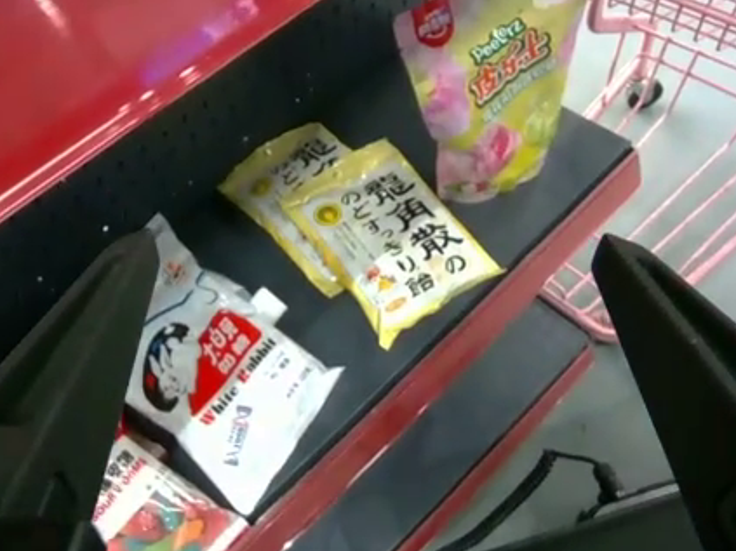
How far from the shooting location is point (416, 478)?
83.1 centimetres

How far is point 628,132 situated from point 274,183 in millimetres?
906

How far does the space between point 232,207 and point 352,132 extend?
0.508 ft

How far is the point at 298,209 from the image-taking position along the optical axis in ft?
1.822

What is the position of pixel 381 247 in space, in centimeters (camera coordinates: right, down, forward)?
(1.2, -2.5, 52.6)

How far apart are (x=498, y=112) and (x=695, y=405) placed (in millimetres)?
447

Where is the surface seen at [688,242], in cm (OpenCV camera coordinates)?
(58.6, -6.0, 108.2)

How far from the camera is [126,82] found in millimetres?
127

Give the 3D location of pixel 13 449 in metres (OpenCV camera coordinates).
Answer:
(-0.046, 0.023, 0.071)

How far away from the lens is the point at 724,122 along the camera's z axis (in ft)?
3.978

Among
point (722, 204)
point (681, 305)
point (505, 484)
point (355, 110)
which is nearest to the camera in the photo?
point (681, 305)

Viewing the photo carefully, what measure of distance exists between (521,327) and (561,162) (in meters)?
0.402

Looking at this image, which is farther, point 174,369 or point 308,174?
point 308,174

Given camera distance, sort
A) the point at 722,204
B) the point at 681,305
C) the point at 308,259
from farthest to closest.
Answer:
the point at 722,204 > the point at 308,259 > the point at 681,305

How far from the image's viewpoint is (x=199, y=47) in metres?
0.134

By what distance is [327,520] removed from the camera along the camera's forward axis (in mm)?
807

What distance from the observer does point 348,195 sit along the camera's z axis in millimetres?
562

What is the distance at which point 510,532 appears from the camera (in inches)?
35.07

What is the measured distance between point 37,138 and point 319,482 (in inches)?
15.86

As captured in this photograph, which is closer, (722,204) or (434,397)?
(434,397)

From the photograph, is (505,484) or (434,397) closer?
(434,397)

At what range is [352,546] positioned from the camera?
0.792 m
